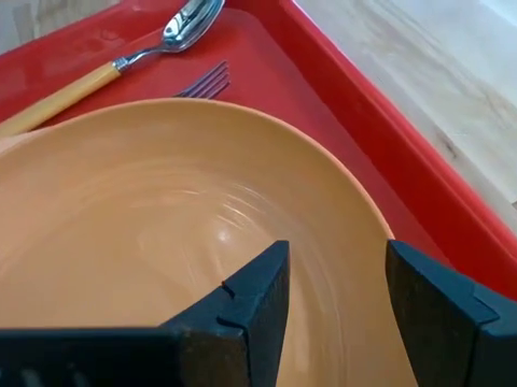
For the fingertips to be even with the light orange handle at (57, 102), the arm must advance fifteen centimetres.
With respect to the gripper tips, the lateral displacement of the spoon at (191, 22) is ten centimetres left.
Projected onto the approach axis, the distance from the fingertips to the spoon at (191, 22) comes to nineteen centimetres.
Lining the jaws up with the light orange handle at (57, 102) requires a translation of nineteen centimetres left and three centimetres up.
